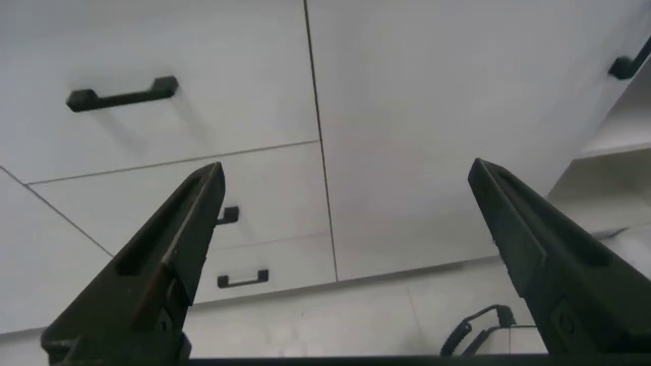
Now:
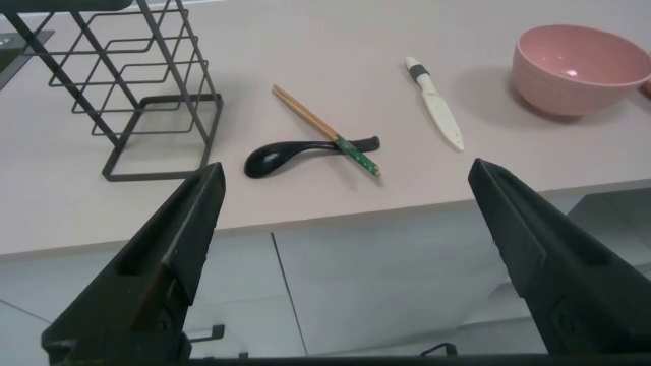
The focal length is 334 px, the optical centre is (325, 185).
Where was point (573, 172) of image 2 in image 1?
out of view
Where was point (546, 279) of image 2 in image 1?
on the gripper
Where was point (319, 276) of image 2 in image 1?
[364, 91]
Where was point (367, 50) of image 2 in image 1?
out of view
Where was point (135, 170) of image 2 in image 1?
out of view
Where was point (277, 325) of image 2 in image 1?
[303, 215]
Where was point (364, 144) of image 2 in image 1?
out of view
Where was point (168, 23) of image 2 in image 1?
out of view
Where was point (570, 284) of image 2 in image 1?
on the gripper
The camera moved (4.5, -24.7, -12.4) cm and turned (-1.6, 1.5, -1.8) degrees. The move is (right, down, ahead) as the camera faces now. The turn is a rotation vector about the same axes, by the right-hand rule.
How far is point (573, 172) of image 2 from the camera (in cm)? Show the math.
In image 1: out of view, so can't triangulate
Depth ≈ 38.1 cm
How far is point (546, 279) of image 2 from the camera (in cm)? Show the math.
In image 1: it moves with the camera, so can't triangulate
Depth ≈ 8.2 cm
